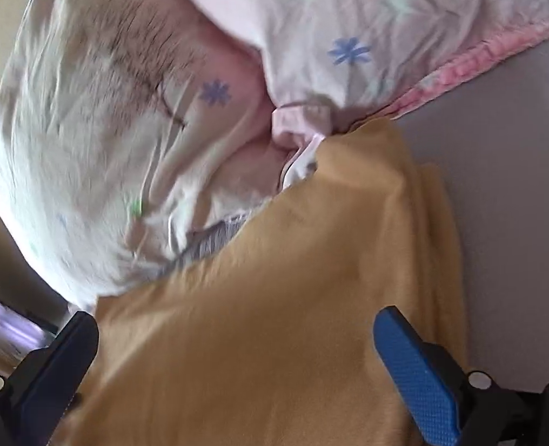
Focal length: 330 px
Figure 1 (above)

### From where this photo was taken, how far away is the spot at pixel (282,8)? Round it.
The depth of the spot at pixel (282,8) is 18 cm.

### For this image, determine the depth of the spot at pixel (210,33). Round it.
The depth of the spot at pixel (210,33) is 25 cm.

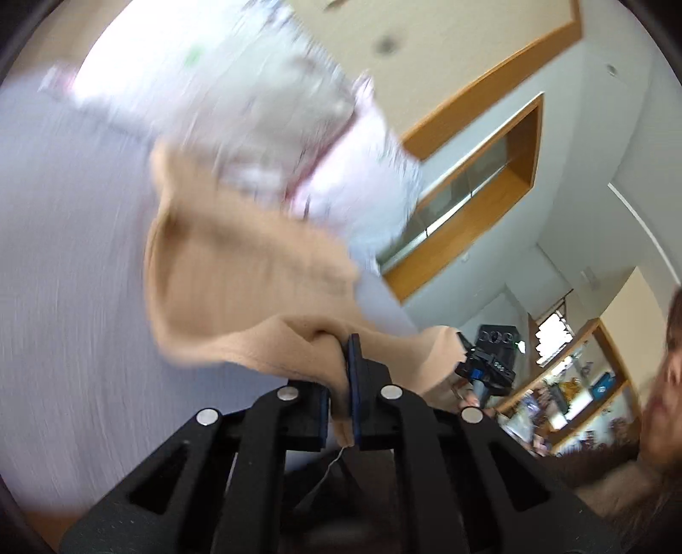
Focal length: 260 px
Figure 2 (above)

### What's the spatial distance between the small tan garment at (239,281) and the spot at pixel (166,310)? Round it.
The distance separating the small tan garment at (239,281) and the spot at pixel (166,310) is roughly 11 cm.

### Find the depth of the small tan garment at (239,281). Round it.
The distance between the lens and the small tan garment at (239,281) is 26 cm.

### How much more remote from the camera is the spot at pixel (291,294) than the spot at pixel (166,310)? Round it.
In this image, the spot at pixel (291,294) is behind the spot at pixel (166,310) by roughly 18 cm.

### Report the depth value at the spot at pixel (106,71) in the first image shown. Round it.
The z-distance from the camera to the spot at pixel (106,71) in the first image shown is 24 cm.

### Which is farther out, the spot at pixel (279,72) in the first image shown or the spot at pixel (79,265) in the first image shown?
Of the spot at pixel (279,72) in the first image shown and the spot at pixel (79,265) in the first image shown, the one sitting further away is the spot at pixel (79,265) in the first image shown.

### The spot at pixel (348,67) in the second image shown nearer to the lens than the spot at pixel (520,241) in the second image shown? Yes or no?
Yes.

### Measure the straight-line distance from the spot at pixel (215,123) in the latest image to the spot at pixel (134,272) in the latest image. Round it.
The spot at pixel (215,123) in the latest image and the spot at pixel (134,272) in the latest image sit about 30 cm from each other.

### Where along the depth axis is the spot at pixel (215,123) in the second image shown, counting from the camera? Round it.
The depth of the spot at pixel (215,123) in the second image shown is 33 cm.

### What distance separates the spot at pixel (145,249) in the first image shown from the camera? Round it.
The range from the camera to the spot at pixel (145,249) in the first image shown is 36 cm.

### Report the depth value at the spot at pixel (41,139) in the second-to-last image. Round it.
The estimated depth of the spot at pixel (41,139) in the second-to-last image from the camera is 28 cm.

